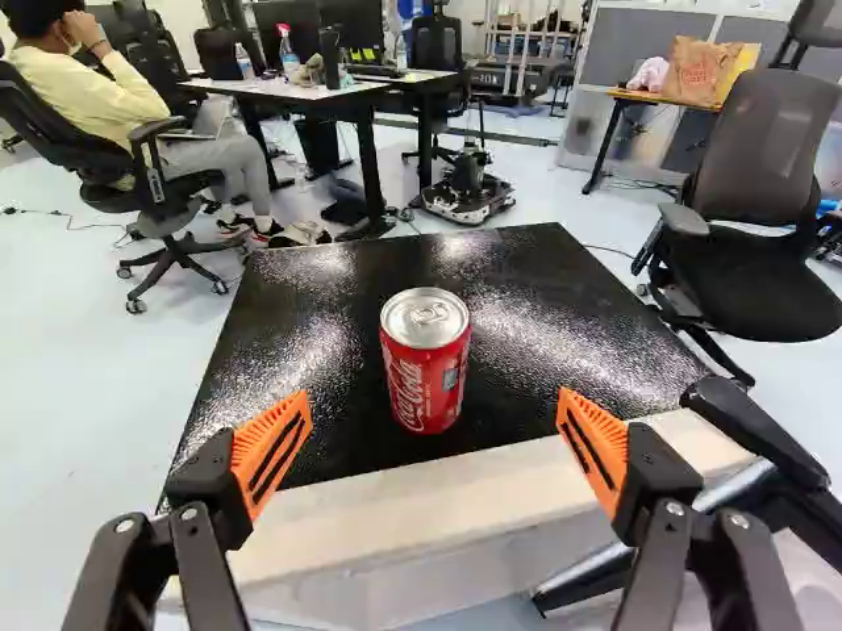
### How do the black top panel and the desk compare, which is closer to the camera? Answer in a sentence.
Of the black top panel and the desk, the one in front from the camera's view is the black top panel.

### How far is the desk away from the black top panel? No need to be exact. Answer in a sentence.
Going straight from the desk to the black top panel covers 161 centimetres.

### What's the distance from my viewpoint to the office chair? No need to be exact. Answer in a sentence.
From where the picture was taken, the office chair is about 103 centimetres away.

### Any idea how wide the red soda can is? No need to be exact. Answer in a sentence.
The width across the red soda can works out to 5 centimetres.

